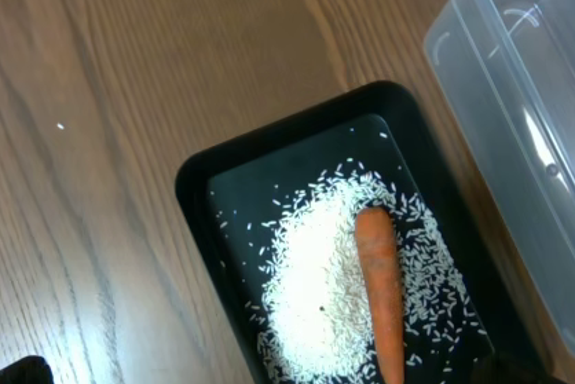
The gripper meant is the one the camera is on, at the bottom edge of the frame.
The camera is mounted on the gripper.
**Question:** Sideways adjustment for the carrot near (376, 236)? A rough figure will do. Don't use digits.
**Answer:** right eight centimetres

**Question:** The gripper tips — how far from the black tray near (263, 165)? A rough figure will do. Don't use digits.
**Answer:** twenty-seven centimetres

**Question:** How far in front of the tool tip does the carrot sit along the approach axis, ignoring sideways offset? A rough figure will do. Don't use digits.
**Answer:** twenty-two centimetres

